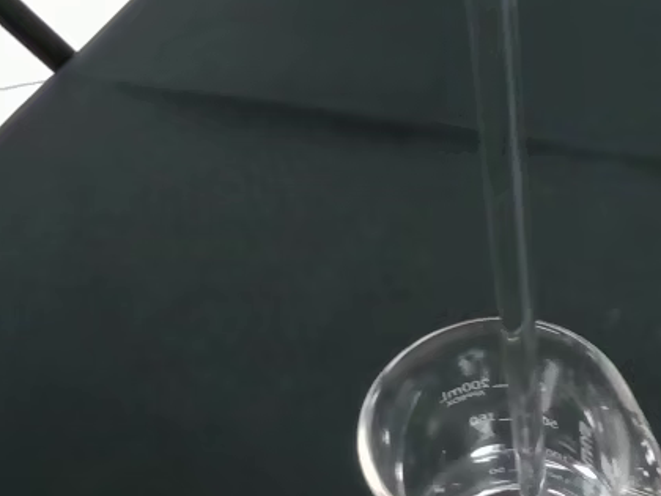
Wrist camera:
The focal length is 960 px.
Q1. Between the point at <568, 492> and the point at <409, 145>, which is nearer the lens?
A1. the point at <568, 492>

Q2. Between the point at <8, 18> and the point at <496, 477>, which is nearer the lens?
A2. the point at <496, 477>

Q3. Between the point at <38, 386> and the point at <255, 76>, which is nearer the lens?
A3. the point at <38, 386>

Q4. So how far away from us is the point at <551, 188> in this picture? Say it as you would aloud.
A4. four hundred twenty-six millimetres

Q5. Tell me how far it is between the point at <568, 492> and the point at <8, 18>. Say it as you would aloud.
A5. four hundred fifty-nine millimetres

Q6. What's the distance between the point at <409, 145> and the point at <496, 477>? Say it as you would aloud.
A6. two hundred eleven millimetres

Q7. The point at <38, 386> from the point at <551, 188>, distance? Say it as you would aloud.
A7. two hundred thirty-nine millimetres

